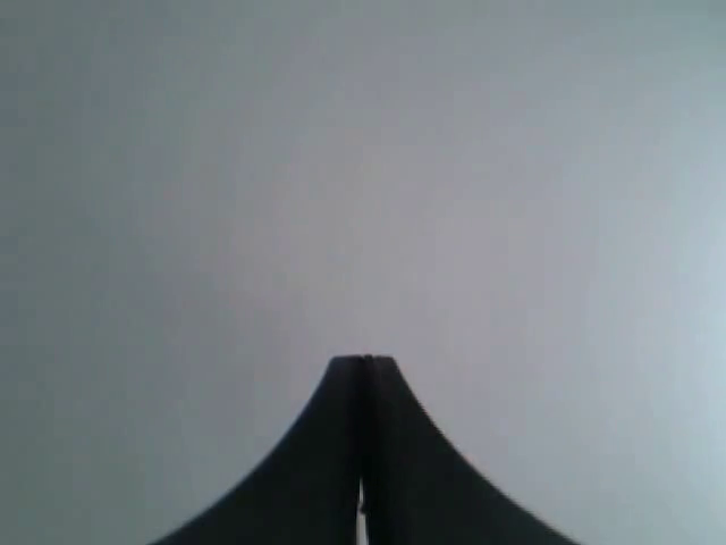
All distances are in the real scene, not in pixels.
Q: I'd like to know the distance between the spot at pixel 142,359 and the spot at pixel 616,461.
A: 28.8 centimeters
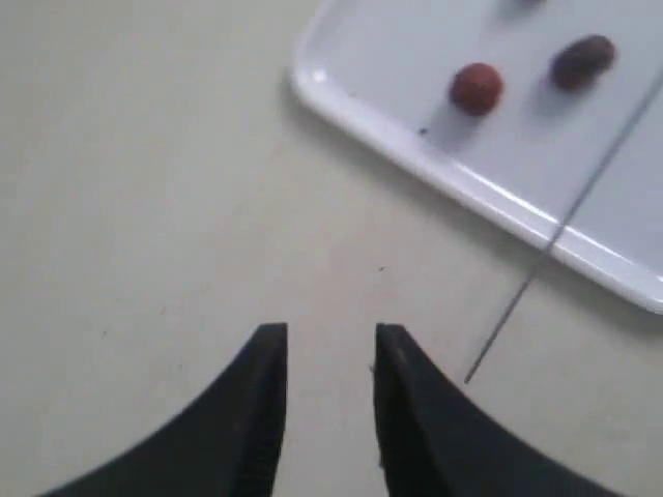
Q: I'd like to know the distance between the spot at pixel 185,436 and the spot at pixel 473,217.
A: 21.7 centimeters
